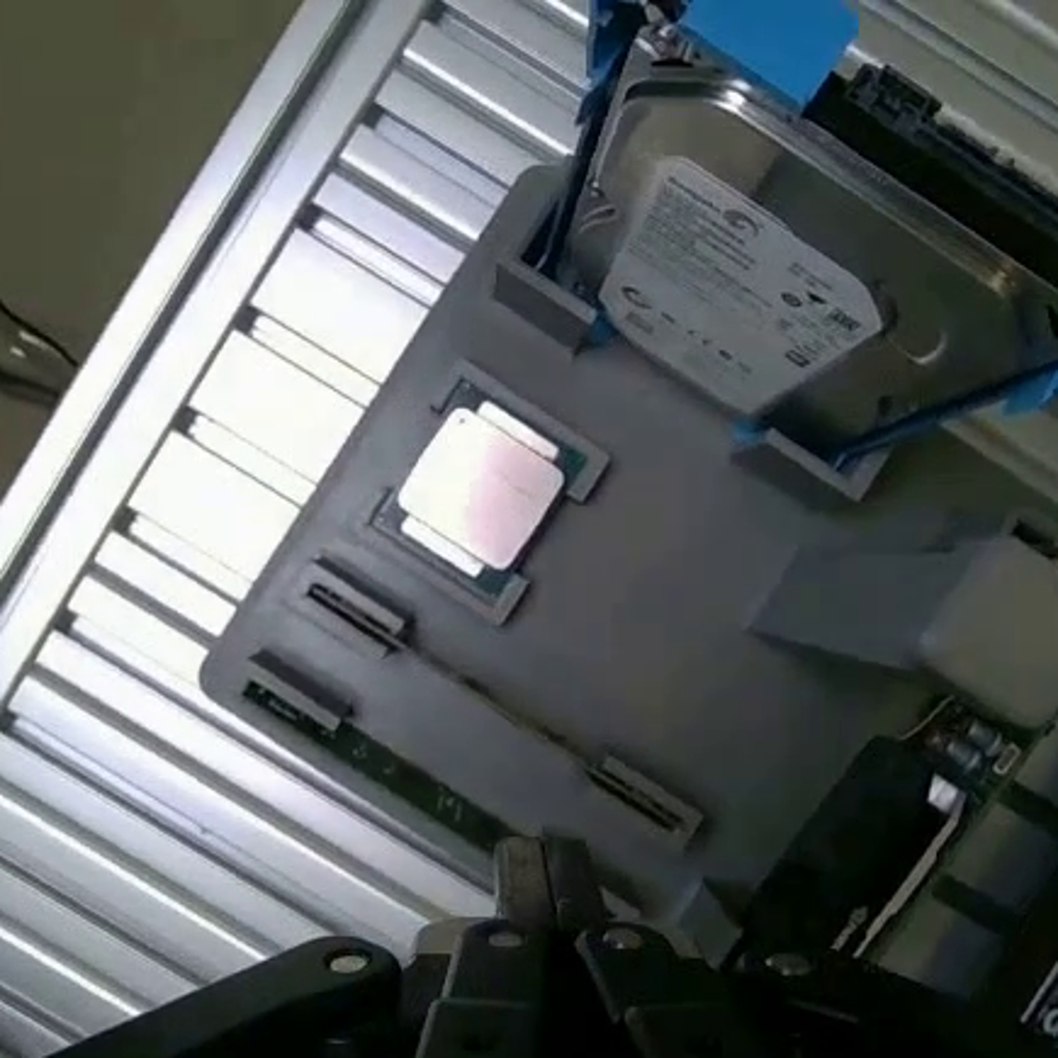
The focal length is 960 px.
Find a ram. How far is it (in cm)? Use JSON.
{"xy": [385, 760], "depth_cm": 30.6}
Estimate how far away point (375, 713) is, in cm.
31.7
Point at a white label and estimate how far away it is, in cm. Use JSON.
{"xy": [735, 263], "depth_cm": 21.6}
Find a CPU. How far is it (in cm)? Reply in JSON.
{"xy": [480, 487], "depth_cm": 30.0}
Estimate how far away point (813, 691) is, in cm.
31.4
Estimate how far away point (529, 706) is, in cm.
31.6
